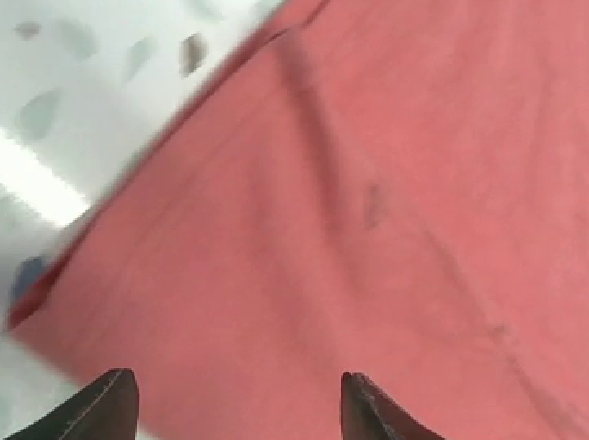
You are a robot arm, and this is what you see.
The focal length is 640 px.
Query: How far the fingers are from the red cloth @ (462, 184)?
Result: The gap is 0.185 meters.
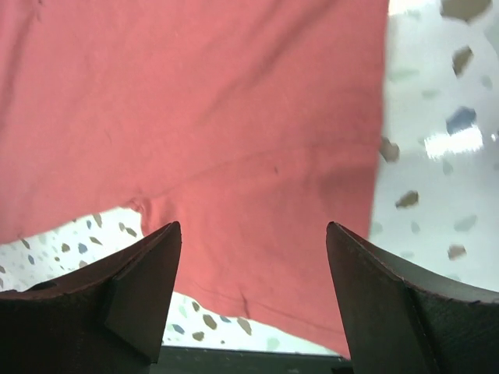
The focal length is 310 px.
Query: How far the fingers are from the dusty-red t-shirt @ (224, 117)?
Result: The gap is 0.105 meters.
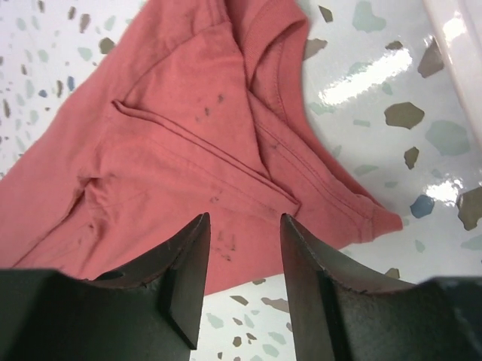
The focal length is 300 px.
Query: How far the fingers are from the cloth @ (186, 125)?
Result: The gap is 0.127 meters.
